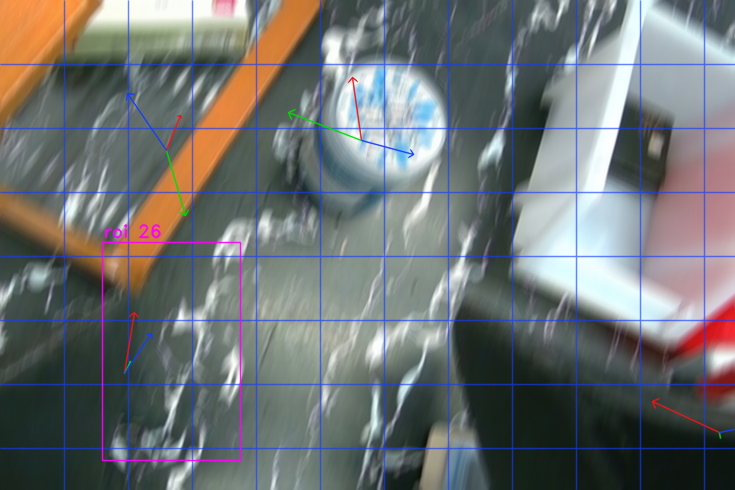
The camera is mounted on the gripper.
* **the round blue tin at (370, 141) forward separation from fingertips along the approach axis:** 5 inches
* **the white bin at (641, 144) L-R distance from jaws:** 10 inches to the right
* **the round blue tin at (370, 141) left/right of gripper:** right
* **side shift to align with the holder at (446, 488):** 3 inches to the right
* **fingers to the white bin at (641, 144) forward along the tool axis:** 8 inches
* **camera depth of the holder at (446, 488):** 12 inches
